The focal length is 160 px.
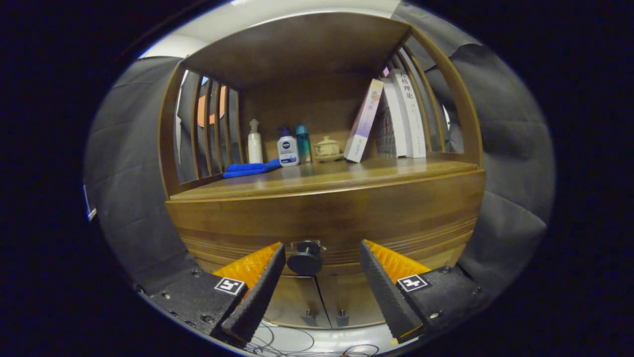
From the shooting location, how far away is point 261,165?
0.39 m

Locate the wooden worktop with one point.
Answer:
(346, 176)

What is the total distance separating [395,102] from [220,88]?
515 mm

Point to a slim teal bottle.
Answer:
(302, 143)

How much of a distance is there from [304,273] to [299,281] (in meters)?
0.07

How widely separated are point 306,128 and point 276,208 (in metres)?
0.40

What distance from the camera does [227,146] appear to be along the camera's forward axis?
1.392 feet

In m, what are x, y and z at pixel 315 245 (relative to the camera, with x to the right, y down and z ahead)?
(-0.006, 0.081, 0.161)

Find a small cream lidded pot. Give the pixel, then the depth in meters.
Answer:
[327,148], 0.433 meters

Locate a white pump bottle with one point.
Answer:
(254,144)

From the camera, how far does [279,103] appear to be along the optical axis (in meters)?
0.48

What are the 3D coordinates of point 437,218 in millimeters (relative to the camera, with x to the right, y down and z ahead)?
(152, 57, 161)

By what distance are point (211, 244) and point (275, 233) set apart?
0.14 metres

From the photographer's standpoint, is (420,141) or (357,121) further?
(357,121)

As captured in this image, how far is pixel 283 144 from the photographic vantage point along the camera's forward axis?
471 mm

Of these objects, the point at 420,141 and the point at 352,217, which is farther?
the point at 420,141

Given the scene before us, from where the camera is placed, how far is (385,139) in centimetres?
40.2

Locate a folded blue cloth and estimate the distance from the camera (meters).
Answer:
[250,169], 0.392 meters

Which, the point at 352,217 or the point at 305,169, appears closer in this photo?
the point at 352,217

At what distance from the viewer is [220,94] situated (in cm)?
35.3

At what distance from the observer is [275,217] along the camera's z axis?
17.5 cm

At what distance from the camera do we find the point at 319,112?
1.599 feet

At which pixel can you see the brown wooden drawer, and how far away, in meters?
(327, 220), 0.170 meters
